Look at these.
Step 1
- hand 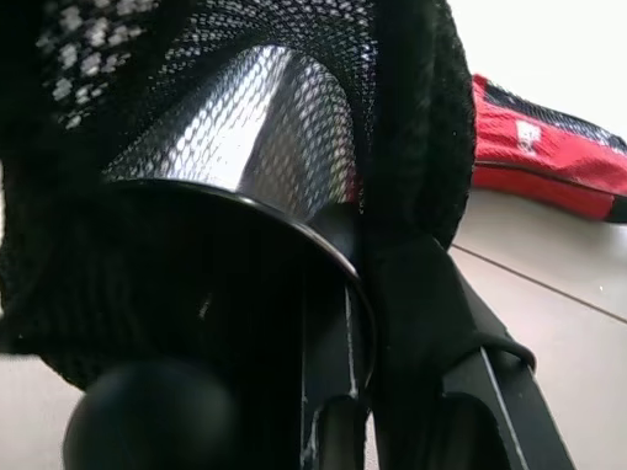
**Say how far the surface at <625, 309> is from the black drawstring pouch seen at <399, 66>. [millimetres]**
Estimated: 242 millimeters.

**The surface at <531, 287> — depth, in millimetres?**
Its depth is about 251 millimeters.

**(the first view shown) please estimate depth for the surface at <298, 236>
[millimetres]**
Roughly 64 millimeters.

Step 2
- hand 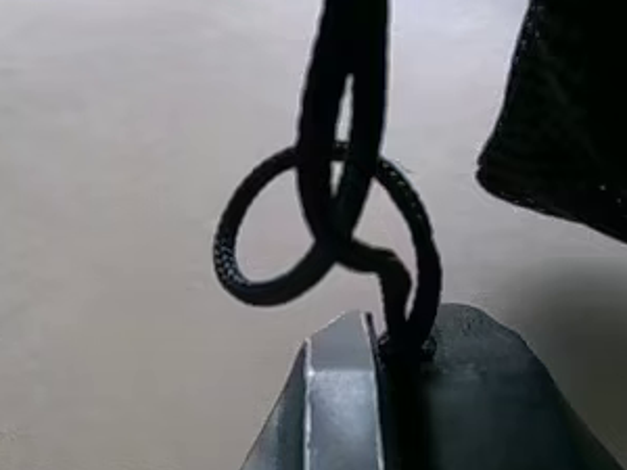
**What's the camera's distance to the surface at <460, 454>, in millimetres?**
I'd estimate 67 millimeters.

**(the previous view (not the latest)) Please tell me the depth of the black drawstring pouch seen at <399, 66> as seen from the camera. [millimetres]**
74 millimeters or so.

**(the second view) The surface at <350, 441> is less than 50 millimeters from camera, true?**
No

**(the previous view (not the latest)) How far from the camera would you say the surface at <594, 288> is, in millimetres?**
About 262 millimeters.

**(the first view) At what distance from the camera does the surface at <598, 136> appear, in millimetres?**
About 329 millimeters from the camera.

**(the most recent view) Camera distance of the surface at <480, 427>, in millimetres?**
68 millimeters from the camera.

